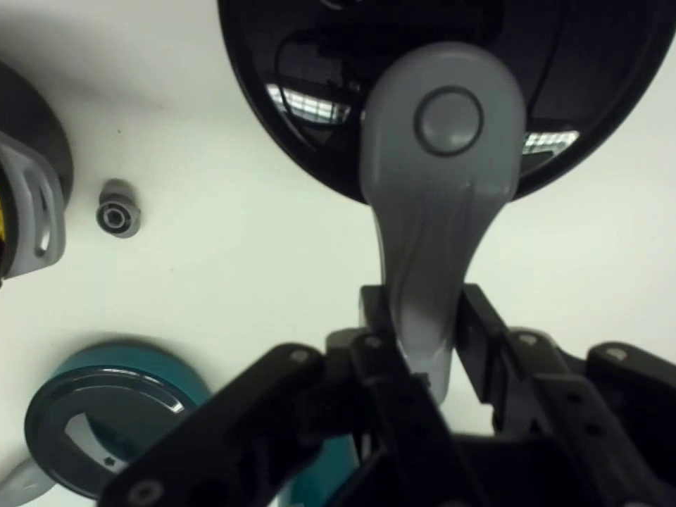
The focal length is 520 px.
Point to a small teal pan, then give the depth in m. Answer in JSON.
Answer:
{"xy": [115, 415], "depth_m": 0.306}

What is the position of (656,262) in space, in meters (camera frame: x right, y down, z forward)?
(0.197, 0.005, 0.326)

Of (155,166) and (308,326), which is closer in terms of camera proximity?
(155,166)

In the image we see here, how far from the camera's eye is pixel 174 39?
0.824 feet

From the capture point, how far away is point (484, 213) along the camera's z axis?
5.72 inches

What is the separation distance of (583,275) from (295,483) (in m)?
0.218

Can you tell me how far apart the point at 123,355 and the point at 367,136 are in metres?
0.236

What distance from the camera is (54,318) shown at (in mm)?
312

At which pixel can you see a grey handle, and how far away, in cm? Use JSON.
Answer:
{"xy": [432, 219], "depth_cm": 14.6}

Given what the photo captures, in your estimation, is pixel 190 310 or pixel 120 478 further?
pixel 190 310

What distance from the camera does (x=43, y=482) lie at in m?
0.335

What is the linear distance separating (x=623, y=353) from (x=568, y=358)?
0.50 inches

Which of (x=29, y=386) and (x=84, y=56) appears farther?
(x=29, y=386)

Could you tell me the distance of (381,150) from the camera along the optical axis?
140 mm

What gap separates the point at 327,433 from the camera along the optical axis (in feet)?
0.402

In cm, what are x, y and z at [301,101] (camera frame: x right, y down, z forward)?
(-1.1, -4.4, 15.1)

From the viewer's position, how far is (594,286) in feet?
1.087

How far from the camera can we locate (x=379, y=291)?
0.517ft

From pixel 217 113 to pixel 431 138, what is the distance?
0.534 feet
